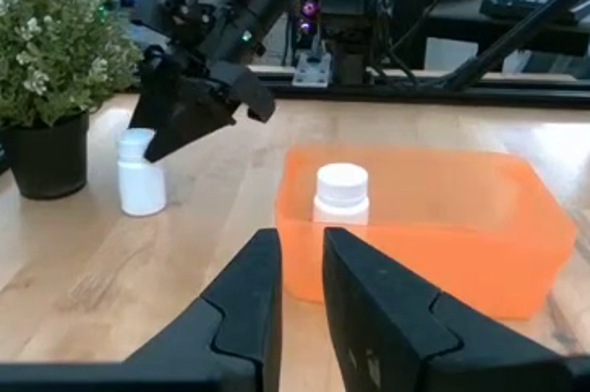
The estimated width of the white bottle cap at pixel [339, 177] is 33 millimeters.
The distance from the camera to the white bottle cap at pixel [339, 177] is 364 millimeters.
